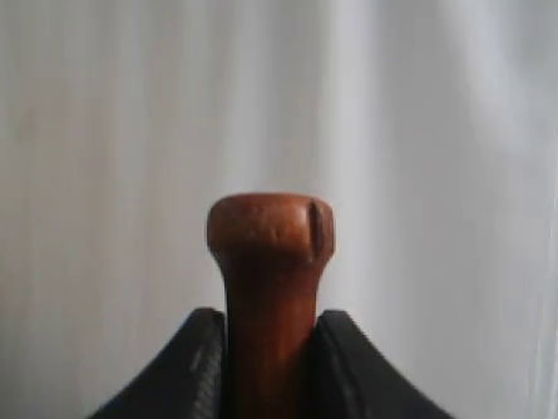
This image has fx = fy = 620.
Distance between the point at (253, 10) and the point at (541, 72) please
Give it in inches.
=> 14.2
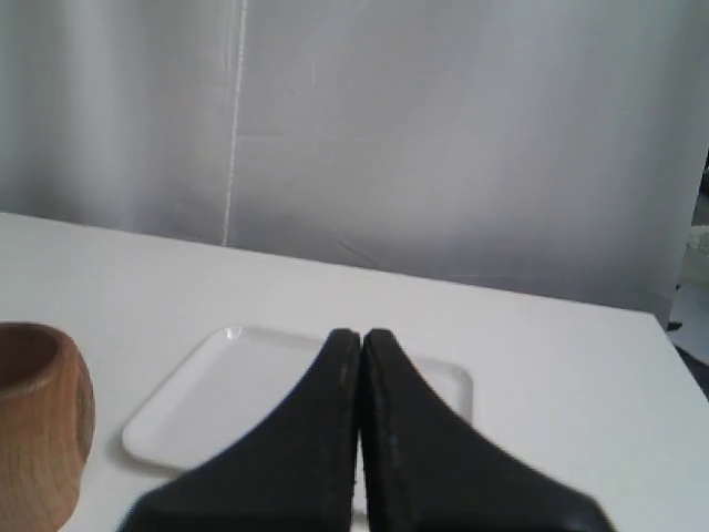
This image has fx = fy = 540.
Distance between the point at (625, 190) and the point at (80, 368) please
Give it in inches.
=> 26.9
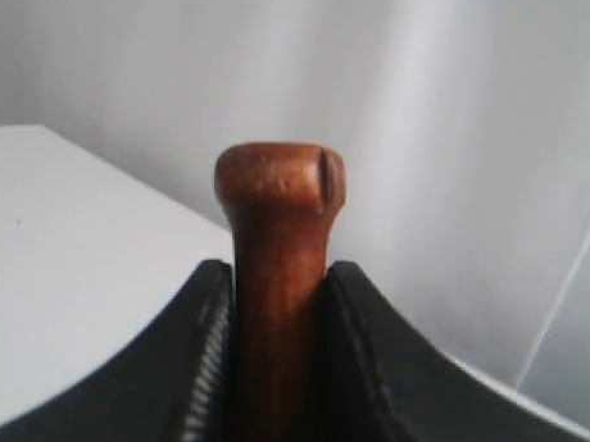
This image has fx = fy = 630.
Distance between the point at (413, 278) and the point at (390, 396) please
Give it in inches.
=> 25.4
